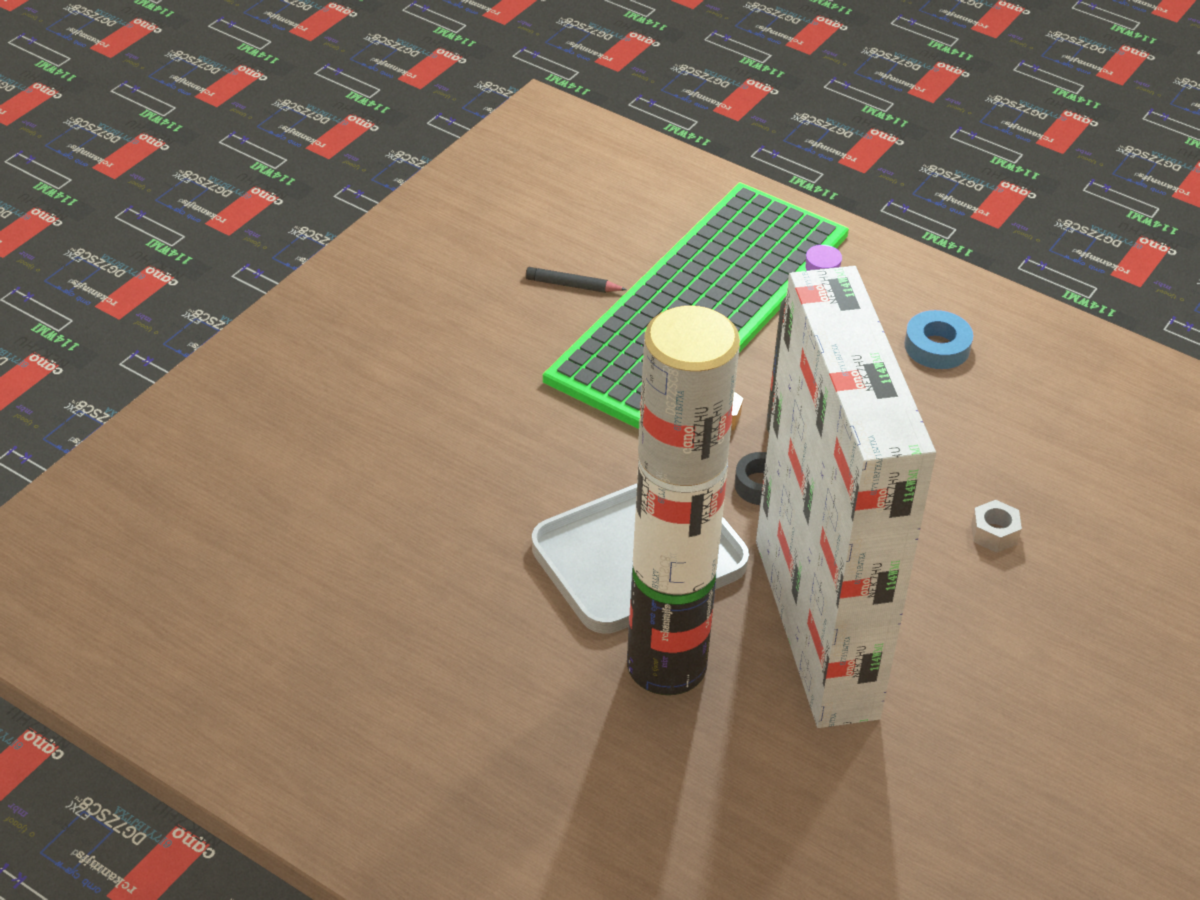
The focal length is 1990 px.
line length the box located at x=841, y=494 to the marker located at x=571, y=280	0.59 m
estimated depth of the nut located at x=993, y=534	1.72 m
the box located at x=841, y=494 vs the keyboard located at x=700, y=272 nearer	the box
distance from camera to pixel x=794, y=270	1.96 m
